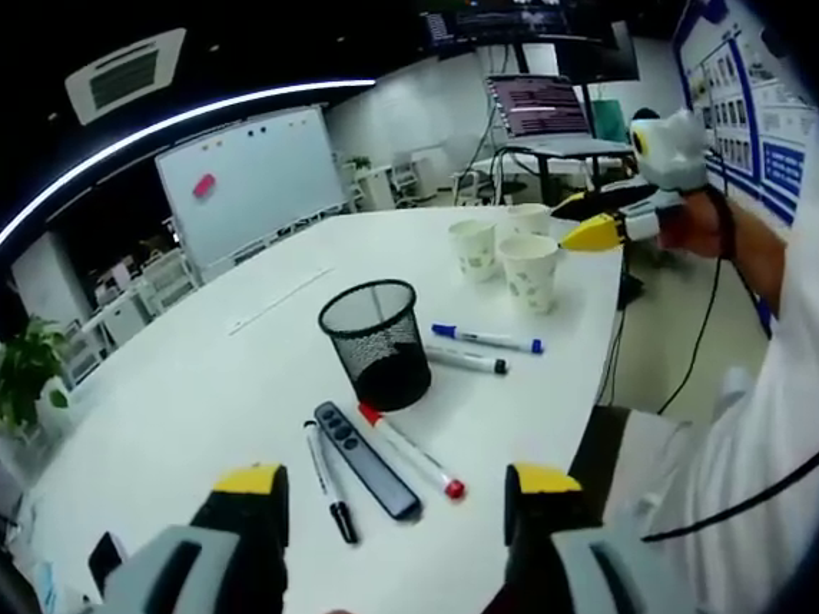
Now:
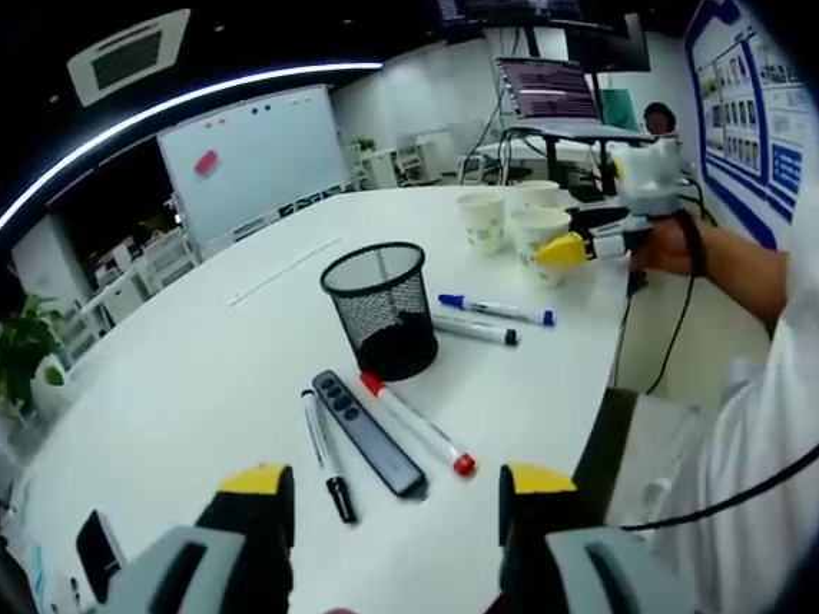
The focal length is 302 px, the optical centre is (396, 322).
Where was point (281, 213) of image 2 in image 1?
[279, 234]
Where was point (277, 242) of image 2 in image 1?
[275, 268]
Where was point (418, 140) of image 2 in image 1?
[413, 157]
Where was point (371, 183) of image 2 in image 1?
[367, 202]
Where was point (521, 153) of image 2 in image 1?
[514, 170]
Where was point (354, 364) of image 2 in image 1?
[352, 394]
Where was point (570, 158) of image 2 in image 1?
[563, 170]
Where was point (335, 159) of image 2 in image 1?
[331, 180]
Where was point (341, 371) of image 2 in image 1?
[340, 402]
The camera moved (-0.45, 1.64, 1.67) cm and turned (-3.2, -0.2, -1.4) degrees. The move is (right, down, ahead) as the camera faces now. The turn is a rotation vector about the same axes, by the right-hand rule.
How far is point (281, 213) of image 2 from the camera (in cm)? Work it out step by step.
In image 1: (279, 234)
Lens distortion: too large to triangulate
Depth ≈ 132.2 cm
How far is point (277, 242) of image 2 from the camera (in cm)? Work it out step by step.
In image 1: (275, 268)
Lens distortion: too large to triangulate
Depth ≈ 80.6 cm
